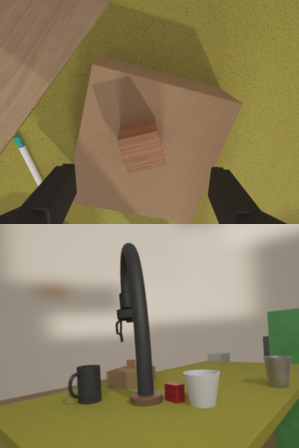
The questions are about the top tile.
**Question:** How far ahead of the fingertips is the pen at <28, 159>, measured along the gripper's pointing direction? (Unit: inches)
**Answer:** 6.1 in forward.

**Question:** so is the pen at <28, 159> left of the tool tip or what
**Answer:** yes

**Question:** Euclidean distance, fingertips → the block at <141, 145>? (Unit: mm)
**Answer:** 75 mm in a straight line.

